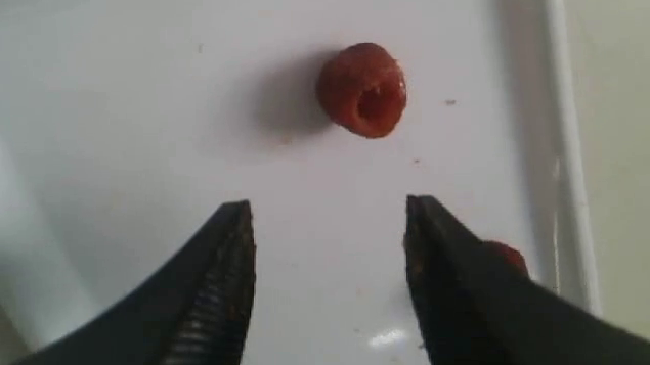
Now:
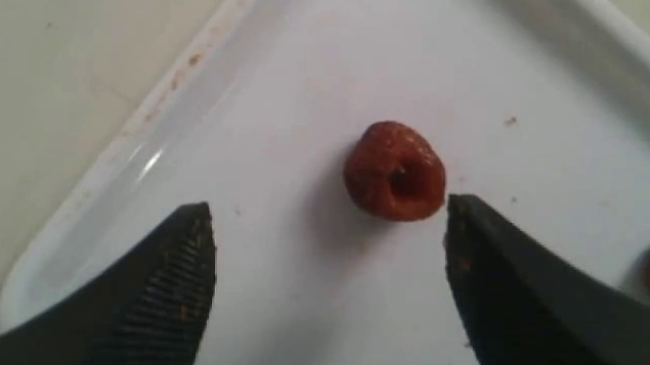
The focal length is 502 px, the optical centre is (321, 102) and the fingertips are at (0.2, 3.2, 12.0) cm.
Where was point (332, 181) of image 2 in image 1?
[299, 71]
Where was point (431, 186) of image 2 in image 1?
[389, 116]
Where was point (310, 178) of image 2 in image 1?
[283, 58]
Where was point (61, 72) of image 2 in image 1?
out of view
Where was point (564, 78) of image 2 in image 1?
[502, 92]
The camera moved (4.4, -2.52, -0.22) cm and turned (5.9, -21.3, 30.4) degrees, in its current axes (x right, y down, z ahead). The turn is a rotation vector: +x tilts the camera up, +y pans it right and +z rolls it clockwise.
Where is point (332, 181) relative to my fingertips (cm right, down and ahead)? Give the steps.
Match in image 1: (299, 71)
Lens distortion: small
Without the rotation = (299, 71) rotated by (-5.9, 21.3, -30.4) degrees = (483, 86)
Parallax in x = 483 - 332 = 151 px
Pixels from centre = 483 - 321 = 162 px
Depth = (focal length · move right - pixels from centre · move ahead) / parallax = (502 · 4.4 - 162 · (-0.22)) / 151 = (2208.8 - (-35.64)) / 151 = 2244.44 / 151 = 14.9 cm
Right of the camera = (x - centre x) · depth / focal length = (332 - 321) · 14.9 / 502 = 0.3 cm
Down from the camera = (y - centre y) · depth / focal length = (181 - 102) · 14.9 / 502 = 2.3 cm
From the fingertips = (right, down, depth) - fingertips = (0.3, 2.3, 14.9) - (0.2, 3.2, 12.0) = (0.1, -0.9, 2.9) cm
If I closed now, would that point be between the fingertips? no
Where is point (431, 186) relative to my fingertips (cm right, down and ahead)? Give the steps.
Match in image 1: (389, 116)
Lens distortion: small
Without the rotation = (389, 116) rotated by (-5.9, 21.3, -30.4) degrees = (603, 76)
Parallax in x = 603 - 431 = 172 px
Pixels from centre = 603 - 321 = 282 px
Depth = (focal length · move right - pixels from centre · move ahead) / parallax = (502 · 4.4 - 282 · (-0.22)) / 172 = (2208.8 - (-62.04)) / 172 = 2270.84 / 172 = 13.2 cm
Right of the camera = (x - centre x) · depth / focal length = (431 - 321) · 13.2 / 502 = 2.9 cm
Down from the camera = (y - centre y) · depth / focal length = (186 - 102) · 13.2 / 502 = 2.2 cm
From the fingertips = (right, down, depth) - fingertips = (2.9, 2.2, 13.2) - (0.2, 3.2, 12.0) = (2.7, -1.0, 1.2) cm
If I closed now, would that point be between the fingertips? no
